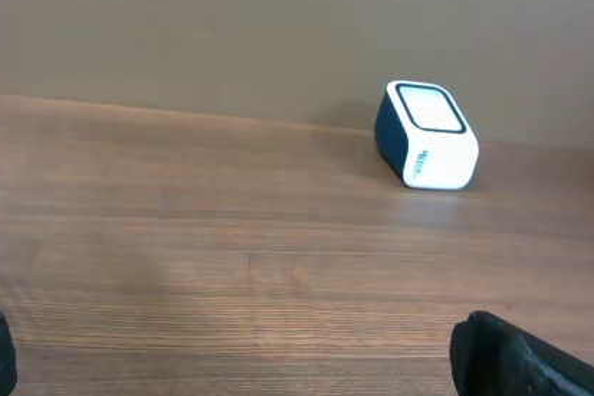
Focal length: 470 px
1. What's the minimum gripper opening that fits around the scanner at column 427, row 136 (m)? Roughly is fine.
0.12
